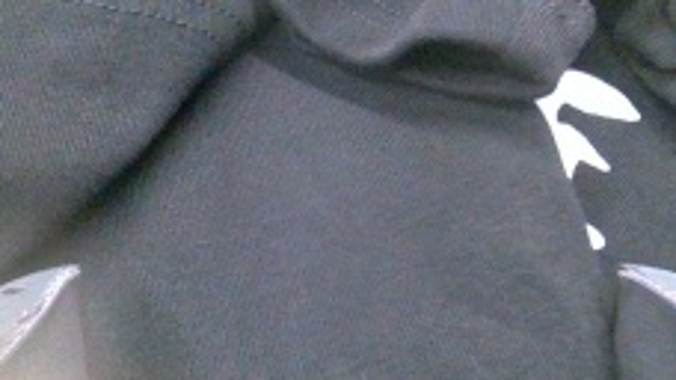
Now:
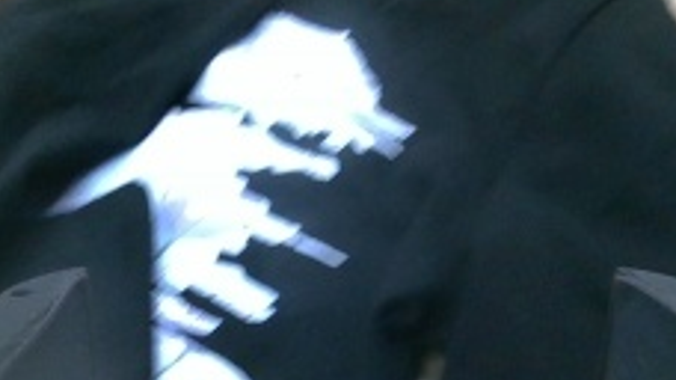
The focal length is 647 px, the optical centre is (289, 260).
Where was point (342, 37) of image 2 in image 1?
out of view
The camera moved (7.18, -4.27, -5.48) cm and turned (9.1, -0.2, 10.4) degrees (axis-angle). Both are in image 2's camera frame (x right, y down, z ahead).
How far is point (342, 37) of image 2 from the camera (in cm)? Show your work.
Match in image 1: out of view, so can't triangulate
Depth by eye ≈ 26.5 cm
